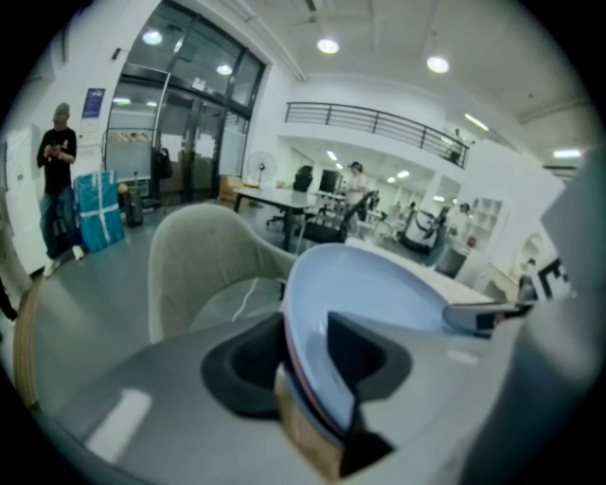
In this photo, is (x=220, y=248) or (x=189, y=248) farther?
(x=220, y=248)

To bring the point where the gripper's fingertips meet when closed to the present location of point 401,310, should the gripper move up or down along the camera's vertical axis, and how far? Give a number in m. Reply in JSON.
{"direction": "down", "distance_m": 0.025}

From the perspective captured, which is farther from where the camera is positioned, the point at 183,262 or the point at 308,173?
the point at 308,173

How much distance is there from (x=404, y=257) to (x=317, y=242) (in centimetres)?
244.6

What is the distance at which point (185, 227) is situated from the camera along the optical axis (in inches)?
11.13

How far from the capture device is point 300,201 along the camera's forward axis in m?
1.180

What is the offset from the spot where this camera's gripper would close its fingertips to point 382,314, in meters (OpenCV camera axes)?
(0.079, 0.026, 0.030)

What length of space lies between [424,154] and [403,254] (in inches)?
116.56

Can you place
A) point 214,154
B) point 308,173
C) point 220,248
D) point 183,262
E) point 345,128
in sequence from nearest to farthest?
1. point 183,262
2. point 220,248
3. point 308,173
4. point 214,154
5. point 345,128

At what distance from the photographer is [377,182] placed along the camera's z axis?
5.807 metres

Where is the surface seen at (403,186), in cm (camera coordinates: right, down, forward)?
(443.0, -257.8, 535.0)

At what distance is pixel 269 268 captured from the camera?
50.7cm

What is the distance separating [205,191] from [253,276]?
3713mm

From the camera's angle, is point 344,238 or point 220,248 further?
point 344,238

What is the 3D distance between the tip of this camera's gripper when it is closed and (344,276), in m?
0.056

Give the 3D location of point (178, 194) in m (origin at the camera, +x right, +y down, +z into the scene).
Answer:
(-2.741, -1.070, 2.408)

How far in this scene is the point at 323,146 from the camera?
449.1 cm

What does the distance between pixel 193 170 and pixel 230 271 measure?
3.541 metres

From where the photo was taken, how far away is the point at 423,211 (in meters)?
2.909

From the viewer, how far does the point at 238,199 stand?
113.1cm

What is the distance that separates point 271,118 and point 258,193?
4.259 m

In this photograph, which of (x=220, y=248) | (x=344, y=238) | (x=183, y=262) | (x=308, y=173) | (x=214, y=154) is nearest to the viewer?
(x=183, y=262)

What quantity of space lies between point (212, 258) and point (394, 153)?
4743mm

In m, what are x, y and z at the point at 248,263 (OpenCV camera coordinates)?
(-0.191, 0.069, 0.464)

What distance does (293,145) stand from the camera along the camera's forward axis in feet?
16.626

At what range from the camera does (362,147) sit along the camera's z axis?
3.491 metres

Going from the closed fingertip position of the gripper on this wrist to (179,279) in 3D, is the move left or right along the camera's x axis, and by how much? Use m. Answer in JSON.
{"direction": "left", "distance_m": 0.301}
